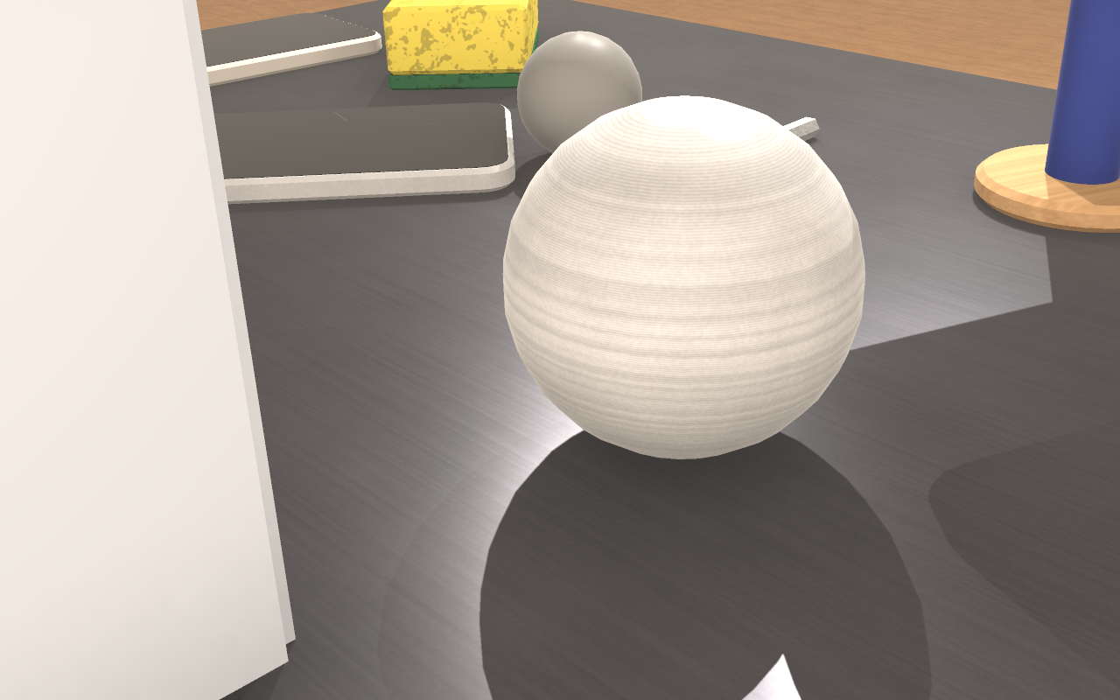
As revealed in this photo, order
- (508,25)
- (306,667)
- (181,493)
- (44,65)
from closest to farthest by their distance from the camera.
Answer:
(44,65), (181,493), (306,667), (508,25)

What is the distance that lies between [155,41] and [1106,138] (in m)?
0.29

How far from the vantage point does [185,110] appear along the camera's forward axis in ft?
0.49

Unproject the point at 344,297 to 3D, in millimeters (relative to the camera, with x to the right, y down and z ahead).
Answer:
(-56, -13, 324)

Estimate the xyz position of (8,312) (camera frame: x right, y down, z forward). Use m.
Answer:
(-0.062, -0.004, 0.142)

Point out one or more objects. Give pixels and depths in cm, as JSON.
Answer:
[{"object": "ball", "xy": [683, 277], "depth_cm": 20.8}]

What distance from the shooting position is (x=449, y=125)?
1.411 feet

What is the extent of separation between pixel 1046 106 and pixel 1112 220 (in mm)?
129

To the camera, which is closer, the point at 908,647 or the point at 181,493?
the point at 181,493

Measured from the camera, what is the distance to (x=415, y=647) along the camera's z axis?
7.91 inches

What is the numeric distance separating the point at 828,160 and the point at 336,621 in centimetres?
26.2

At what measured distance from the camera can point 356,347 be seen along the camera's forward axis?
0.977 feet

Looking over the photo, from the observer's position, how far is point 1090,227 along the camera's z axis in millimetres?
347

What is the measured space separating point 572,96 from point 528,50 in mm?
112

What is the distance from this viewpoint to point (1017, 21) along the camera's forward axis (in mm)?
3653

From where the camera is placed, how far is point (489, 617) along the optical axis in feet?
0.68

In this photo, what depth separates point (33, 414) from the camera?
14.8 centimetres

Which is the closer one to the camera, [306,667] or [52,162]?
[52,162]
